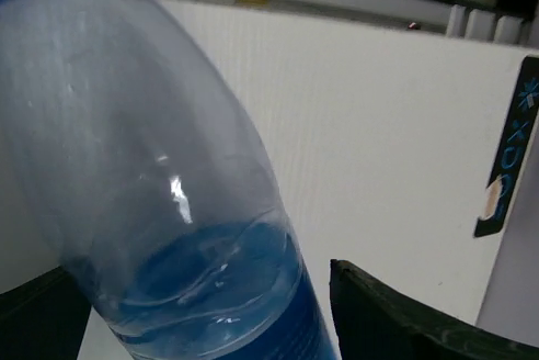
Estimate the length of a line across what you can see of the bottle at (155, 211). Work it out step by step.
Real size ≈ 8.5 cm
Opposite edges: (58, 248), (270, 169)
Size in the image = √((270 - 58)² + (248 - 169)²) = 226 px
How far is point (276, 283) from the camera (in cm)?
11.4
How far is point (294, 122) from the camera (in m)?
0.174
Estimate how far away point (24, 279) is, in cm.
14.0
